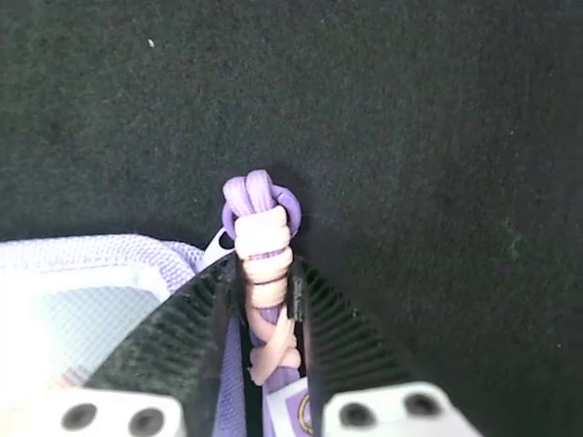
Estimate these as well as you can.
Where along the depth axis is the spot at 457,128, counting from the camera? (in centimetres) The spot at 457,128 has a depth from the camera of 15.1 cm.
How far back from the lens is the spot at 158,158? (in centimetres) The camera's distance to the spot at 158,158 comes out to 14.5 cm.
The spot at 577,173 closer than the spot at 244,391? True or false? false
the depth at the spot at 286,157? (in centimetres) The distance from the camera to the spot at 286,157 is 14.7 cm.
Camera distance of the spot at 27,363? (in centimetres) From where the picture was taken, the spot at 27,363 is about 13.6 cm away.
Give the depth of the spot at 397,269 relative to the camera. (in centimetres) The estimated depth of the spot at 397,269 from the camera is 15.0 cm.
